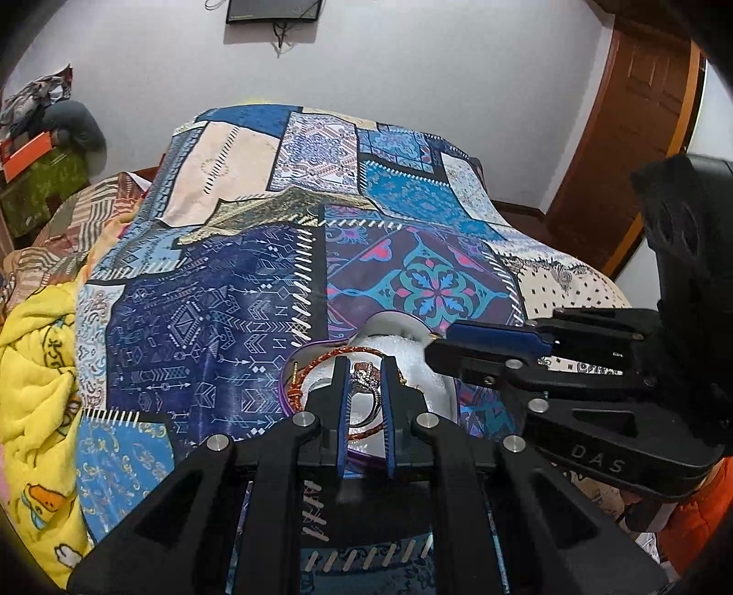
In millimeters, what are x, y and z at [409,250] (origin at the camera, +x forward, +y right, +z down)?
(262, 40, -42)

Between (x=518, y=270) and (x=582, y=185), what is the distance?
1963 millimetres

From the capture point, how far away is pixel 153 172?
1.956ft

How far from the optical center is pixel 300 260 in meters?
0.230

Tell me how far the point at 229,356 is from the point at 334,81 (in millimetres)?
1358

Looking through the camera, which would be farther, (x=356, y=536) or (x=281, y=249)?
(x=281, y=249)

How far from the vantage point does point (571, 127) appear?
139.4cm

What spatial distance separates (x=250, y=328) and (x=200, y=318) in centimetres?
3.7

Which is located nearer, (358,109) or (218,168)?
(218,168)

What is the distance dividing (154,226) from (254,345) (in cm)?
27.8

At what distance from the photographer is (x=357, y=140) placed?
581 millimetres

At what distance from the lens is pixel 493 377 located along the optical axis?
107mm

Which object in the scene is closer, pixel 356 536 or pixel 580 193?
pixel 356 536

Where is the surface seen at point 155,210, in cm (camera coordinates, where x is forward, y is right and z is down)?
(32.8, -32.7, -13.0)

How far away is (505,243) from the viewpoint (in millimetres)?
406

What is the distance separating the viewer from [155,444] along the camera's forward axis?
0.139 meters

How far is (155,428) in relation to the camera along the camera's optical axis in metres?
0.144

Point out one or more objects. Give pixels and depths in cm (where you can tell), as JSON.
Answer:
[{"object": "orange braided bracelet", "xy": [337, 354]}, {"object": "wooden door", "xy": [632, 137]}, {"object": "patchwork bedspread", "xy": [257, 293], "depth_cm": 19.9}, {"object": "heart-shaped purple box", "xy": [287, 397], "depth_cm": 13.6}, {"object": "yellow blanket", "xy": [32, 366]}, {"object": "silver ring", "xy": [367, 389]}]
